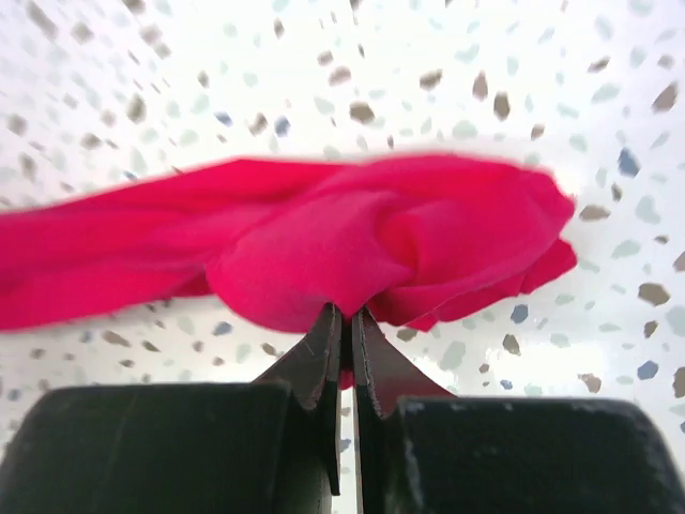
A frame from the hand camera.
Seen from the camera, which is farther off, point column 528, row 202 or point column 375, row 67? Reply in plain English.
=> That would be point column 375, row 67.
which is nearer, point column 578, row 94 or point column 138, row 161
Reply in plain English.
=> Pretty sure it's point column 578, row 94.
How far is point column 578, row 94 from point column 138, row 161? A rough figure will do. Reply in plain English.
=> Around 39 cm, point to point.
